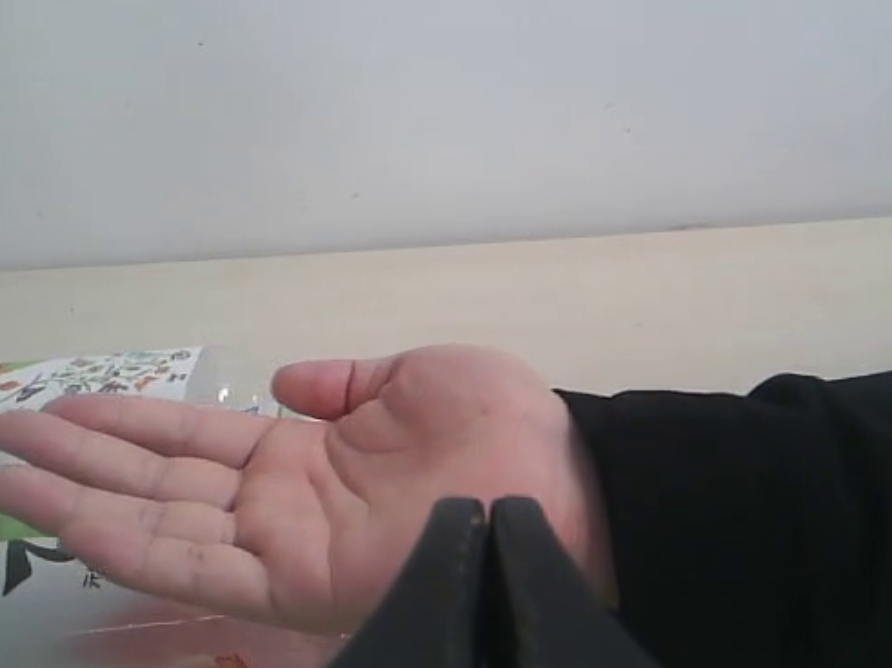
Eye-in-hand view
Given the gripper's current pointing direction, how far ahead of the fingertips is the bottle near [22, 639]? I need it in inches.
5.9 in.
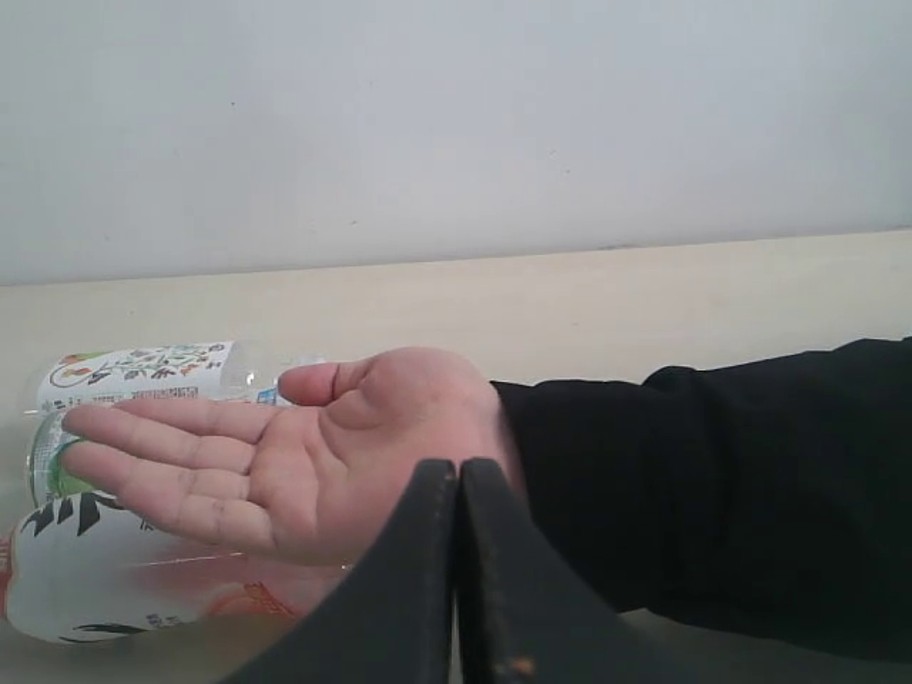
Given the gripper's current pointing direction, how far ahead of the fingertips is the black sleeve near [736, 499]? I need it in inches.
3.3 in.
